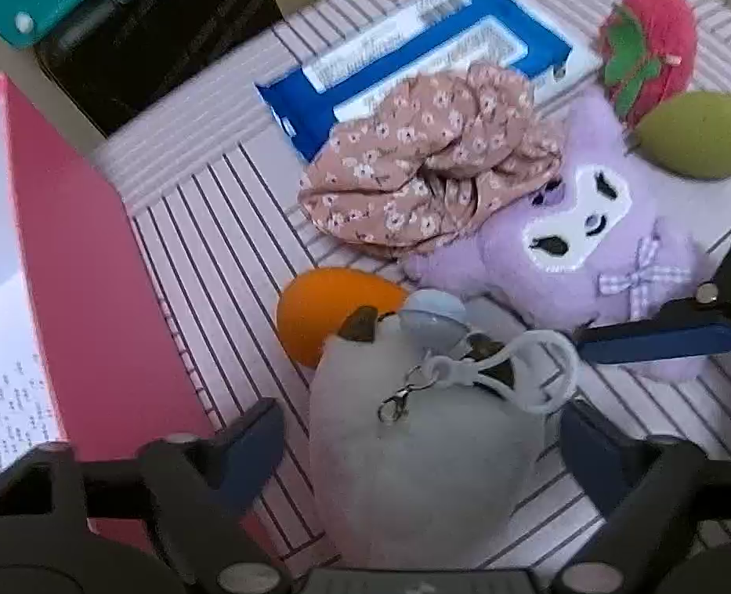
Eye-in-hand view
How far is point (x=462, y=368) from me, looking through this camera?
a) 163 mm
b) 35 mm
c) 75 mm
a) 163 mm

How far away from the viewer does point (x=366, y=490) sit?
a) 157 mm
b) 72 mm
a) 157 mm

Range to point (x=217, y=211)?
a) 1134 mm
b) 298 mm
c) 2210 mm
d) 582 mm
b) 298 mm

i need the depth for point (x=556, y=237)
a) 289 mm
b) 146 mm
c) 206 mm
c) 206 mm

